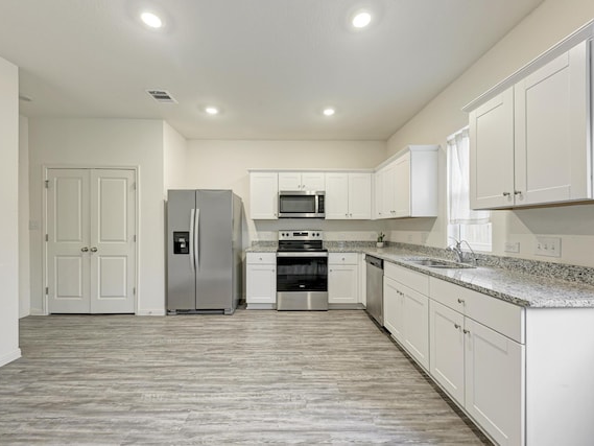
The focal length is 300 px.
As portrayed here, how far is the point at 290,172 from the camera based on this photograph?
4.86 metres

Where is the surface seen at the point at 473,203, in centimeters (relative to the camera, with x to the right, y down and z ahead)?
(136, -15, 229)

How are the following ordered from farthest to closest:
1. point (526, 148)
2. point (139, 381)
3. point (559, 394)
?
point (139, 381)
point (526, 148)
point (559, 394)

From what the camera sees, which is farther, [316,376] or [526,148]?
[316,376]

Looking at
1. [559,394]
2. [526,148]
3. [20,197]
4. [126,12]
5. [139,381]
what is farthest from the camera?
[20,197]

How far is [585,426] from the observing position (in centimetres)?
140

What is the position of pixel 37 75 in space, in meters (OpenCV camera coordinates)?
(-2.67, -1.51, 3.02)

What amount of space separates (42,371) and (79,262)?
1966 millimetres

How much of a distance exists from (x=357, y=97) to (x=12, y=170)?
3653mm

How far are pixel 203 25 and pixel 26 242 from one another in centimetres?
409

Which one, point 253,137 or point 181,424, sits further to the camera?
point 253,137

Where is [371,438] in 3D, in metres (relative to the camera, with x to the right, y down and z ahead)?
(0.46, 1.32, 1.82)

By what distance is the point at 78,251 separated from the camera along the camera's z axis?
4.24 metres

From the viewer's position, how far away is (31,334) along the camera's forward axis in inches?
137

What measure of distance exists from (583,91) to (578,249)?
3.01 ft

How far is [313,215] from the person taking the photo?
4794 millimetres

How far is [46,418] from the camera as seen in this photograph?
2003mm

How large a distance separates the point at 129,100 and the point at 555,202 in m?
4.21

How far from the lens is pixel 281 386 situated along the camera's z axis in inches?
93.8

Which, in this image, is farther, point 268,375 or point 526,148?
point 268,375

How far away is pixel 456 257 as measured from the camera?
2895 mm

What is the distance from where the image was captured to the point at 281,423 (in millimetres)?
1952

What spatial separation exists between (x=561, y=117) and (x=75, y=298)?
5.54m
